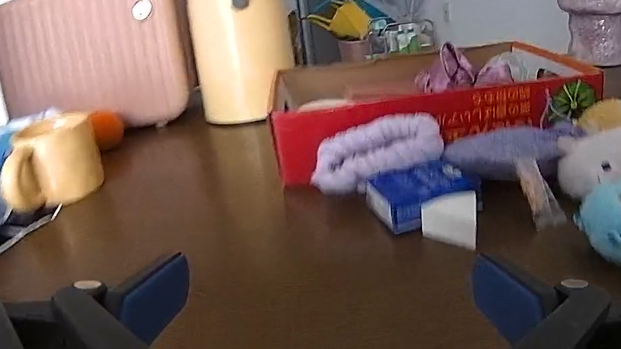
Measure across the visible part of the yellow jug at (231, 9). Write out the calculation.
Real size ≈ 13.1 cm
Edge pixels: (189, 16), (282, 1)
Apparent size = √((282 - 189)² + (16 - 1)²) = 94 px
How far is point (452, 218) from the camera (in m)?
0.329
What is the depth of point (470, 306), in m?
0.264
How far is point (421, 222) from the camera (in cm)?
34.8
